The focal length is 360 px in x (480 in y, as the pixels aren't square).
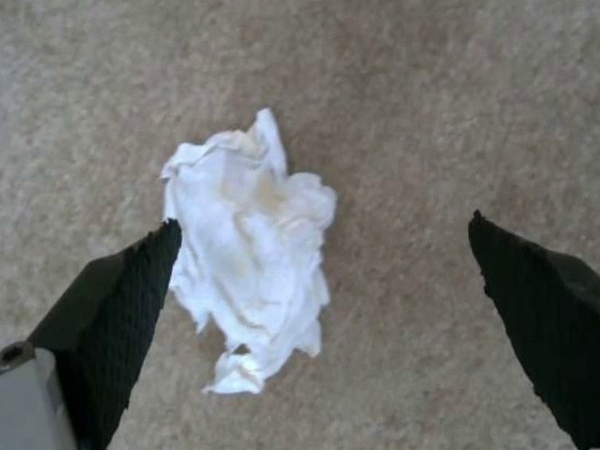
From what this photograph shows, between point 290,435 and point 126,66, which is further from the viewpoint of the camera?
point 290,435

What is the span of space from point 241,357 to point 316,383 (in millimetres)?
41

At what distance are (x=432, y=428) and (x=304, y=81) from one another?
5.40 inches

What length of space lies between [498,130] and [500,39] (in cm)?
2.6

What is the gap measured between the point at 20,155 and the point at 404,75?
0.172 meters

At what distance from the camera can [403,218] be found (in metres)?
0.154

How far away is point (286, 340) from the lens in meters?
0.138

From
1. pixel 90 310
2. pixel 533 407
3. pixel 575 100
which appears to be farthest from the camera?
pixel 533 407

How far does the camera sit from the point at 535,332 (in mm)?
94

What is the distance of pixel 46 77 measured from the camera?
0.502ft

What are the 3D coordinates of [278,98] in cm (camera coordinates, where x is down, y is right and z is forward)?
(-3.9, -0.9, 14.8)

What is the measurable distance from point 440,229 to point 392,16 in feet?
0.226

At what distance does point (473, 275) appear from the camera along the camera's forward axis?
6.16 inches

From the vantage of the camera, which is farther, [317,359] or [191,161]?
[317,359]

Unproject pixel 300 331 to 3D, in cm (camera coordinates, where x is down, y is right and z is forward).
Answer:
(3.1, 0.0, 13.7)

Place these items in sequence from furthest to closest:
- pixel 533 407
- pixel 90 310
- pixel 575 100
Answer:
pixel 533 407
pixel 575 100
pixel 90 310

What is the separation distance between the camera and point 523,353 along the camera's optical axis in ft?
0.322

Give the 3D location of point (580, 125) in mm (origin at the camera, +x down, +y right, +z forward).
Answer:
(-30, 112, 142)

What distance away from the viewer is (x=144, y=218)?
0.162 m

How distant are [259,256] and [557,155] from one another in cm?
12.4

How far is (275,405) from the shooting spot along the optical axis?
17.6 centimetres

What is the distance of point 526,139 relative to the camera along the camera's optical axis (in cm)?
14.4

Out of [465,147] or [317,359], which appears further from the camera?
[317,359]
